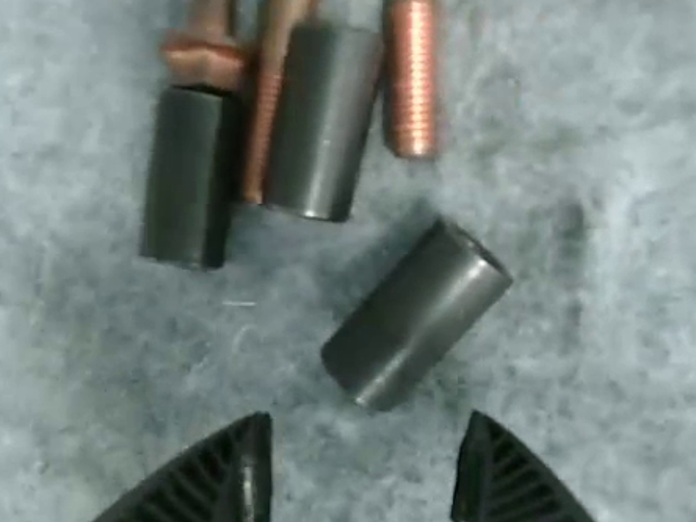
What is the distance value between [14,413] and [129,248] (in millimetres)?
52

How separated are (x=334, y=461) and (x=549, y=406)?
4.4cm

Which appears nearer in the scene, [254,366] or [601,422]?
[601,422]

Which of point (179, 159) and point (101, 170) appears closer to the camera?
point (179, 159)

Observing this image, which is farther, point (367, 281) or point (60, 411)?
point (60, 411)

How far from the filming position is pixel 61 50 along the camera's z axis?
0.166 meters

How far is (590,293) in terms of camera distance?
0.416ft

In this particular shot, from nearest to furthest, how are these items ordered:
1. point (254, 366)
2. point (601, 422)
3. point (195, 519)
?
point (195, 519)
point (601, 422)
point (254, 366)

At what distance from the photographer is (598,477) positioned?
0.126 m

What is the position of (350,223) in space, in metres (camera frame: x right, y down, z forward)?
(0.000, -0.007, 0.142)

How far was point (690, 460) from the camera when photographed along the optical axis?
122 mm

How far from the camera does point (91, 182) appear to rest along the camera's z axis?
0.163 meters

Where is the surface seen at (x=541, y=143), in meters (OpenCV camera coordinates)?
(0.035, -0.021, 0.131)

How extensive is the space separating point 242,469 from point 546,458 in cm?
5.6

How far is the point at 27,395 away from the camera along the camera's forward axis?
0.168m

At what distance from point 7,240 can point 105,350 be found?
0.126 feet

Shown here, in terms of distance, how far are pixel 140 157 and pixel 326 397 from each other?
68mm

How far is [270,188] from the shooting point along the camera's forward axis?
13.5 cm

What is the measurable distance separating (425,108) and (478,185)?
0.017m

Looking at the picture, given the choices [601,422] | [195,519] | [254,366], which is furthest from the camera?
[254,366]

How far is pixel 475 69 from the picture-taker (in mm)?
135

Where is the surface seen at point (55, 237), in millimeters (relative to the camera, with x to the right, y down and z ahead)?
(-69, -6, 166)

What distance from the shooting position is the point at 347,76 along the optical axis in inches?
5.08
